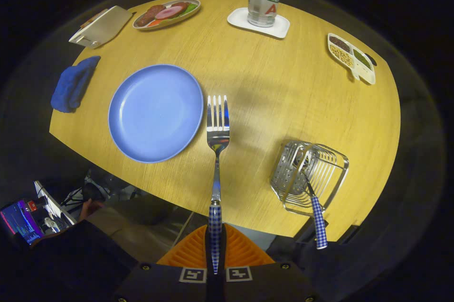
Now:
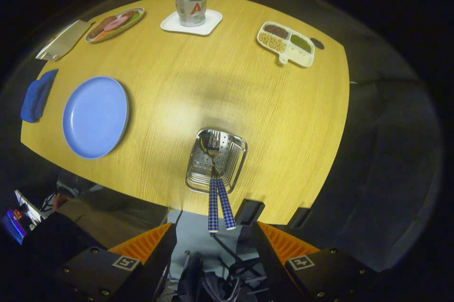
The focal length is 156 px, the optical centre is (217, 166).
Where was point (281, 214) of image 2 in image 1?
[336, 231]
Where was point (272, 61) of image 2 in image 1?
[345, 76]
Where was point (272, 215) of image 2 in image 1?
[328, 233]
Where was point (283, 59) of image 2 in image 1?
[355, 74]
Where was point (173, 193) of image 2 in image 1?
[245, 209]
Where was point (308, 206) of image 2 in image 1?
[358, 224]
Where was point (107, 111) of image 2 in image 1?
[170, 107]
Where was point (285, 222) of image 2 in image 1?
[336, 239]
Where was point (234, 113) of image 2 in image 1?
[318, 126]
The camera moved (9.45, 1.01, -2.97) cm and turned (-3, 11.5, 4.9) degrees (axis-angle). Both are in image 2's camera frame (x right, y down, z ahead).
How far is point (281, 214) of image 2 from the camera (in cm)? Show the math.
Same point in image 1: (336, 231)
Lens distortion: too large to triangulate
Depth by eye ≈ 37.3 cm
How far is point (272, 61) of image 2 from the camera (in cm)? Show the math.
Same point in image 1: (345, 76)
Lens distortion: too large to triangulate
Depth by eye ≈ 26.3 cm
